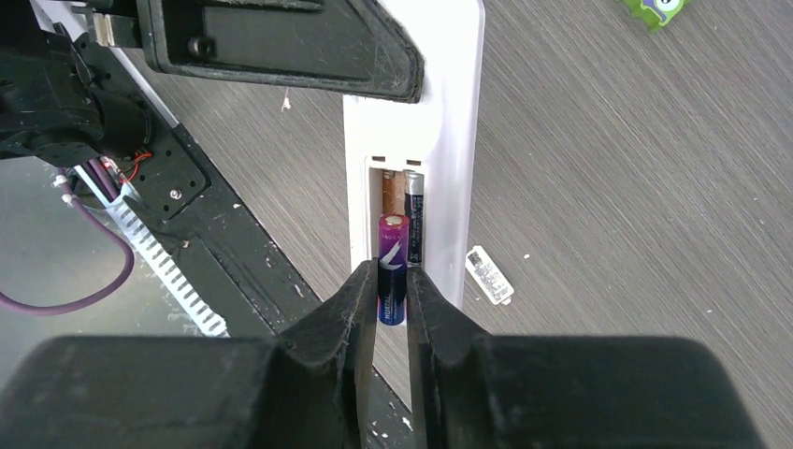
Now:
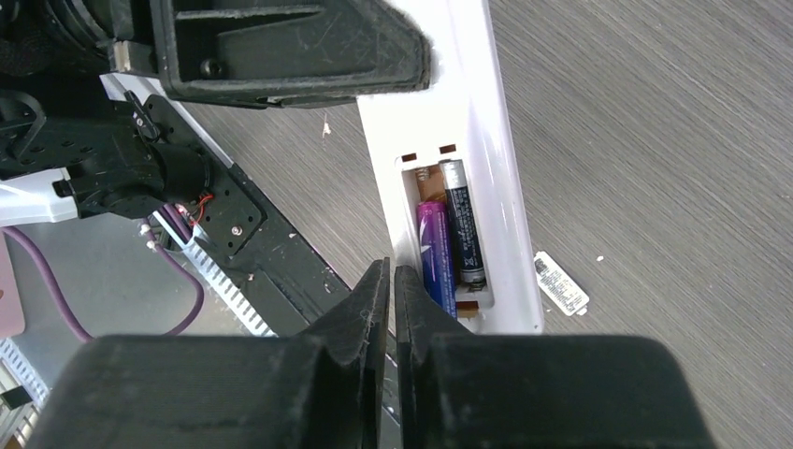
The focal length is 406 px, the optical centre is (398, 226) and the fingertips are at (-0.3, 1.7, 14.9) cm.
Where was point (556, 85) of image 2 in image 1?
[509, 99]
